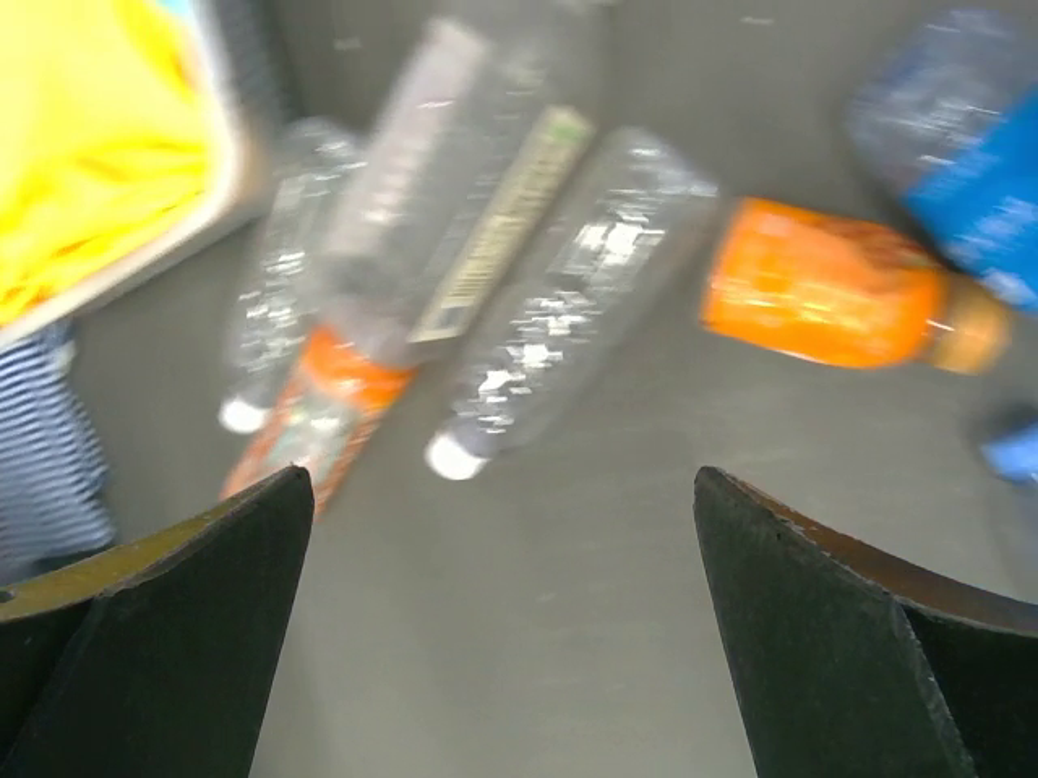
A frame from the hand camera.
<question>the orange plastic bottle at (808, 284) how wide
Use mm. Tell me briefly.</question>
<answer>The width across the orange plastic bottle at (808, 284) works out to 64 millimetres.</answer>
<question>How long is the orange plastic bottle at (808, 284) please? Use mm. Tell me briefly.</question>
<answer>The length of the orange plastic bottle at (808, 284) is about 118 millimetres.</answer>
